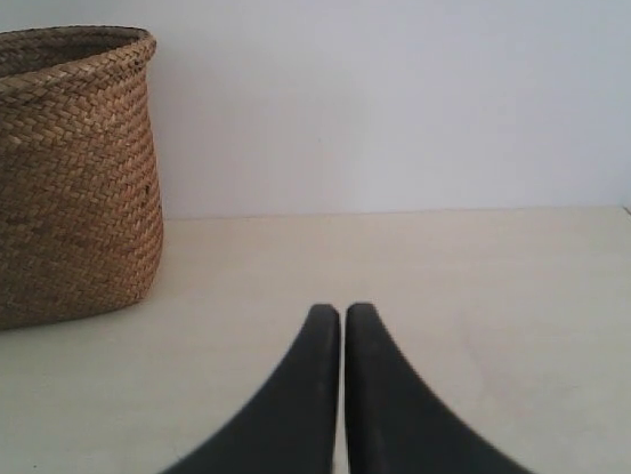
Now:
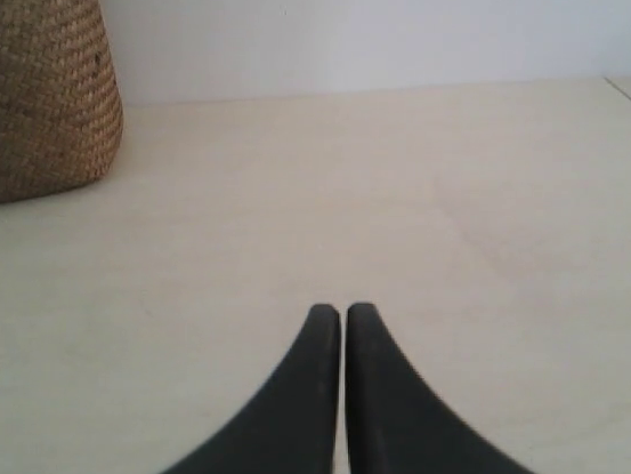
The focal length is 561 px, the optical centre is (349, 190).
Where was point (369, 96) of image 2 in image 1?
[394, 217]
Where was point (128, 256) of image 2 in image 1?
[163, 388]
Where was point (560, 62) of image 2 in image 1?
[579, 190]
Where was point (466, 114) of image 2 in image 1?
[489, 241]
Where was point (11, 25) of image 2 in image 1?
[76, 167]
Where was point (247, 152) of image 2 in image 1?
[278, 275]
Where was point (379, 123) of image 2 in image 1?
[405, 248]
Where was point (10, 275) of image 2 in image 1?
[51, 405]
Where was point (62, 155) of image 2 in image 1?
[106, 281]
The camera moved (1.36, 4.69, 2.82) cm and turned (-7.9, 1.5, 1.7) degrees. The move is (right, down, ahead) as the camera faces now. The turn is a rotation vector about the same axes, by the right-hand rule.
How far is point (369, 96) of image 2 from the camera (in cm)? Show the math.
In image 1: (394, 217)
Lens distortion: small
With the camera's turn undone = (394, 217) rotated by (7.9, -1.5, -1.7) degrees = (379, 138)
Shift in y = 138 - 96 = 42 px
Pixels from centre = 138 - 190 = -52 px
Depth = (focal length × move down - pixels from centre × move ahead) / shift = (561 × 4.69 - (-52) × 2.82) / 42 = (2631.09 - (-146.64)) / 42 = 2777.73 / 42 = 66.1 cm
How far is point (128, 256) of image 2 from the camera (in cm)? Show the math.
In image 1: (163, 388)
Lens distortion: small
With the camera's turn undone = (163, 388) rotated by (7.9, -1.5, -1.7) degrees = (159, 311)
Shift in y = 311 - 256 = 55 px
Pixels from centre = 311 - 190 = 121 px
Depth = (focal length × move down - pixels from centre × move ahead) / shift = (561 × 4.69 - 121 × 2.82) / 55 = (2631.09 - 341.22) / 55 = 2289.87 / 55 = 41.6 cm
